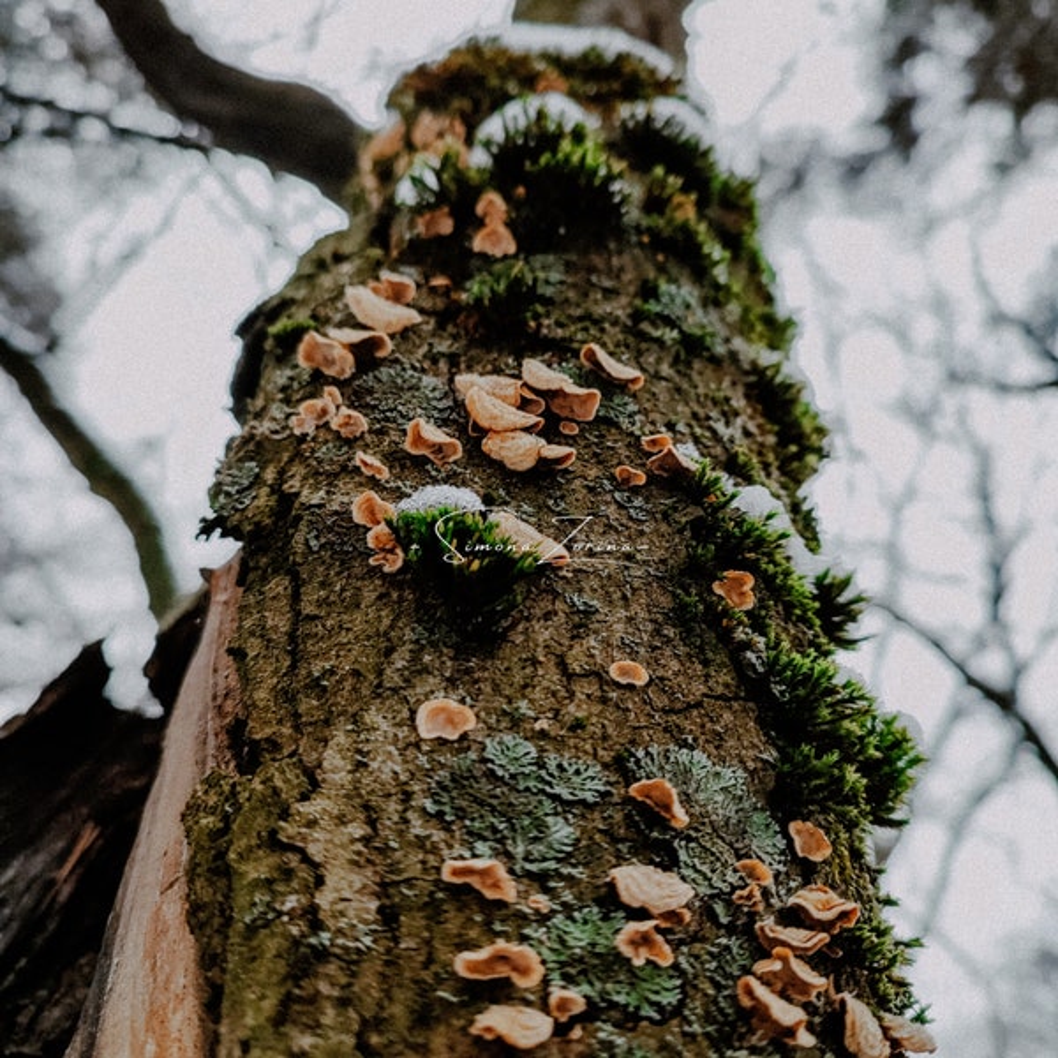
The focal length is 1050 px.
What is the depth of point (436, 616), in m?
0.360
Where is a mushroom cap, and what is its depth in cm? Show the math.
Location: (501, 963)
Edge pixels: (454, 961), (542, 967)
Size in pixels = √((542 − 454)² + (967 − 961)²) = 88 px
Physical size ≈ 2.4 cm
Distance from the camera = focal length × physical size / size in pixels = 1050 × 2.4 / 88 = 28.6 cm
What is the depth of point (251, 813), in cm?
32.3
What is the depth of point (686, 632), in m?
0.377
